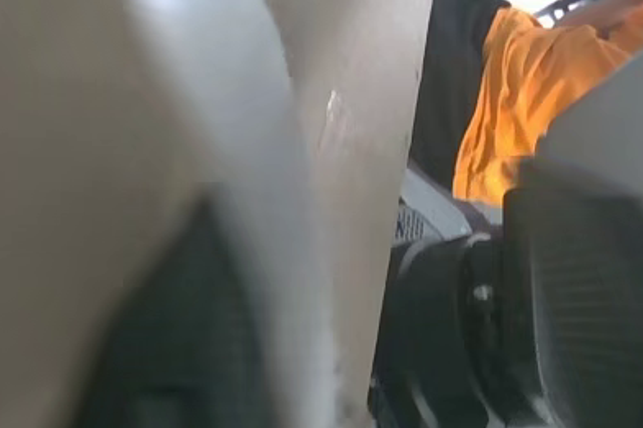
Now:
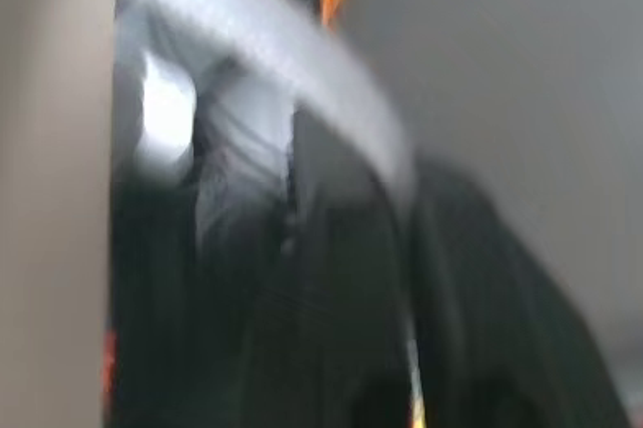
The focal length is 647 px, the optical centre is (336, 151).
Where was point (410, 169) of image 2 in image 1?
moved
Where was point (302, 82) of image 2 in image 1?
moved
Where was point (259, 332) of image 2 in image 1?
on the gripper
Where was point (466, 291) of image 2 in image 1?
on the gripper
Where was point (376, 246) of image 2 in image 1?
on the gripper
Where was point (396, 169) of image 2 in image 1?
moved
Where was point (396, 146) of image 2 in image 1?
moved
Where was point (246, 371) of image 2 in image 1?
on the gripper
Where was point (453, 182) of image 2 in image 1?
on the gripper
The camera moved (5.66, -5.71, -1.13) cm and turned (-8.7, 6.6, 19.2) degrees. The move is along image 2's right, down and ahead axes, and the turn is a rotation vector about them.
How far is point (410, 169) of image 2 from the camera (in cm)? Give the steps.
Match in image 1: it moved, so can't triangulate
Estimated depth: about 7.9 cm
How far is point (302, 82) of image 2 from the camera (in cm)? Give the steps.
Match in image 1: it moved, so can't triangulate
Estimated depth: about 7.2 cm
